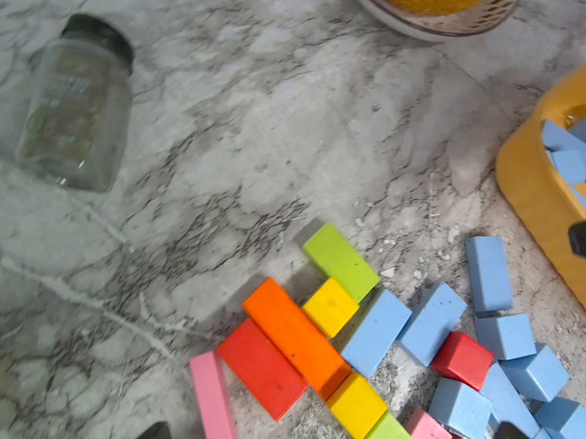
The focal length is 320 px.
1. If the yellow cube near column 330, row 307 tows the spice jar behind it, which way is the pair heading in the image, left or right?
A: right
B: left
A: right
2. Sweeping a vertical line from the image's left edge toward its right, would it reach the spice jar before the yellow cube near column 330, row 307?
A: no
B: yes
B: yes
